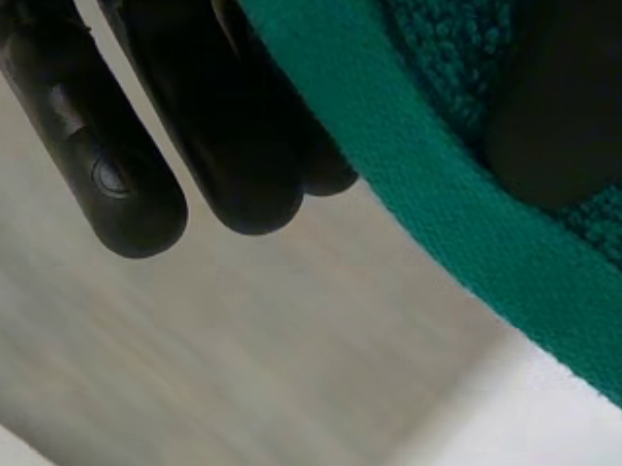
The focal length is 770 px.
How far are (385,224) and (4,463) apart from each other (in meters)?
0.323

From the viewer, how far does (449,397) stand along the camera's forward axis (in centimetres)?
61.3

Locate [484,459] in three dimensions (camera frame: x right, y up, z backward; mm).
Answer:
(122, -159, -528)

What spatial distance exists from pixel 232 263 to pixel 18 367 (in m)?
0.179

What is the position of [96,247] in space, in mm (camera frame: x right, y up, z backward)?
(-159, -11, -572)

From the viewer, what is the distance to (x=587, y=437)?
0.450m

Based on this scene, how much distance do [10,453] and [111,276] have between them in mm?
145

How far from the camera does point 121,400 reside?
23.32 inches

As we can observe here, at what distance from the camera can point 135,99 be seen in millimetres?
559

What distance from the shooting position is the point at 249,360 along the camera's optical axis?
595mm

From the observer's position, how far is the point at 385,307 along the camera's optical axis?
1.959 feet

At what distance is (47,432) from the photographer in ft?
1.940

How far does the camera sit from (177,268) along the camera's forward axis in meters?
0.580

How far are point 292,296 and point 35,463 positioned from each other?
0.224 meters

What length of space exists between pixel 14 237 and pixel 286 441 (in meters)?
0.260

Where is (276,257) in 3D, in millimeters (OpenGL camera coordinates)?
(-25, -19, -584)

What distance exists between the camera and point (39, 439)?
1.936ft

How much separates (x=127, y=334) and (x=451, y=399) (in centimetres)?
26.1
